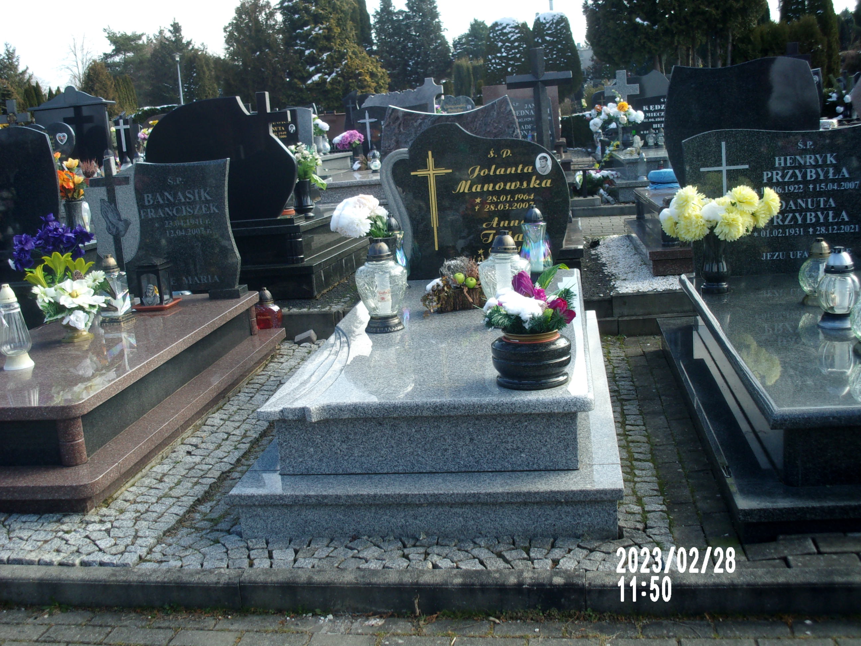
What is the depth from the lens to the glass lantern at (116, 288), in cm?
541.0
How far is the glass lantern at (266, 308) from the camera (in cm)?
624.5
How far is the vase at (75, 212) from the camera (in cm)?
679.5
